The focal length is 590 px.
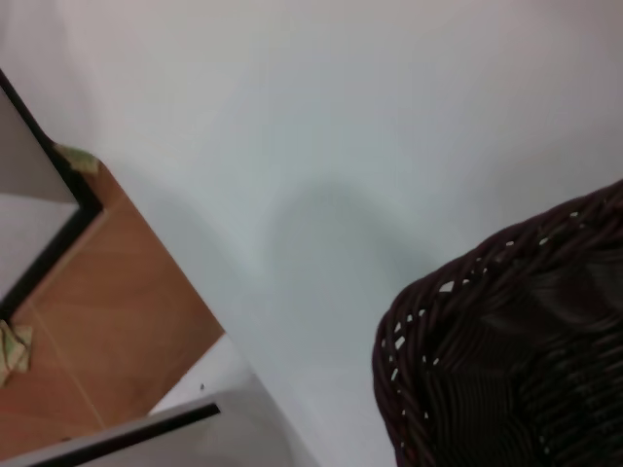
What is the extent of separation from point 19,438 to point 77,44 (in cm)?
136.3

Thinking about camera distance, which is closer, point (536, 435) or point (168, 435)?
point (536, 435)

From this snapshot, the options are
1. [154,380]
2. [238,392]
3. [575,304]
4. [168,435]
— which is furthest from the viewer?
[154,380]

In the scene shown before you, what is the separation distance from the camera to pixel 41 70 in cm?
43.6

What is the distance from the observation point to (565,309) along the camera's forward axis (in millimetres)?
265

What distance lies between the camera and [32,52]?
0.441 m

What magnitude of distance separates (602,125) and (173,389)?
830mm

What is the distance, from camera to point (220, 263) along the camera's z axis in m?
0.361

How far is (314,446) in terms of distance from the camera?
0.327 m

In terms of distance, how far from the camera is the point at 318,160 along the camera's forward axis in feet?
1.114

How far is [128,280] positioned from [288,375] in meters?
1.127

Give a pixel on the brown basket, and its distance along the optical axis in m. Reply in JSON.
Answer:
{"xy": [505, 340], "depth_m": 0.268}

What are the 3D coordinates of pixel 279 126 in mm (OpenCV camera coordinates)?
(-23, -65, 352)

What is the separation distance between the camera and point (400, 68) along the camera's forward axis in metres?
0.324

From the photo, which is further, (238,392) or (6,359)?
(6,359)

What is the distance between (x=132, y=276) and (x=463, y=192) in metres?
1.190

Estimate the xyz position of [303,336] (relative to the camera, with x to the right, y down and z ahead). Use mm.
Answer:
(-8, 58, 335)

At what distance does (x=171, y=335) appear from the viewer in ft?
4.308
